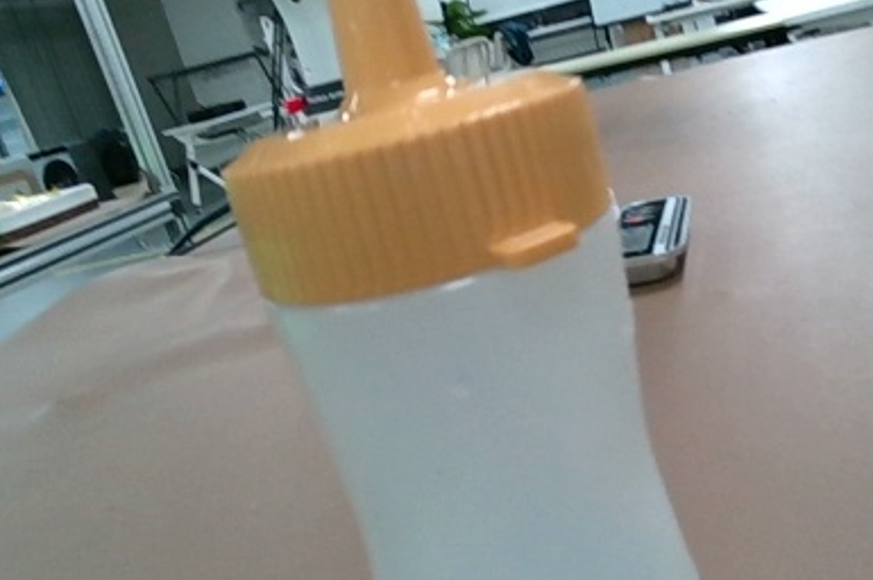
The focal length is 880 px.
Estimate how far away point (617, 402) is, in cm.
12.0
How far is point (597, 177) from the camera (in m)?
0.115
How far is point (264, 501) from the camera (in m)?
0.380
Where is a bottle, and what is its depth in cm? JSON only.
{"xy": [431, 236], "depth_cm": 10.2}
